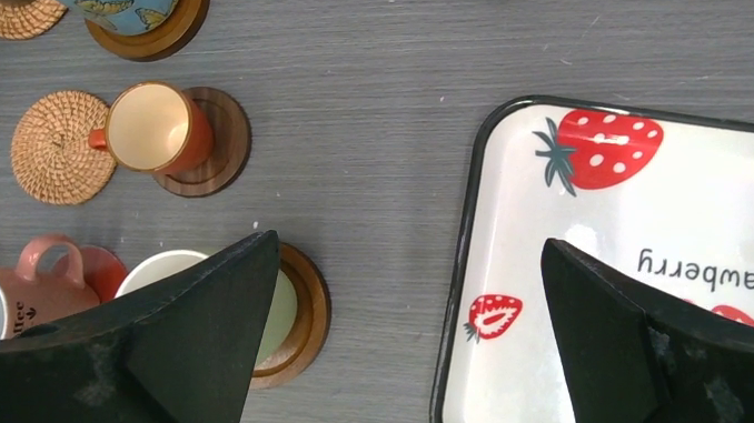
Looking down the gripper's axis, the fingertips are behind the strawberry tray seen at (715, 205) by 122 mm.
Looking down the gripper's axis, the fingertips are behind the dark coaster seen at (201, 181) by 163 mm.
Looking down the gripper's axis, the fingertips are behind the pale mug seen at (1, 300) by 61 mm.
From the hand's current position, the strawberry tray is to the right.
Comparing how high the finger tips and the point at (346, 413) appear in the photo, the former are higher.
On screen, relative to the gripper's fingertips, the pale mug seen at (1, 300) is lower.
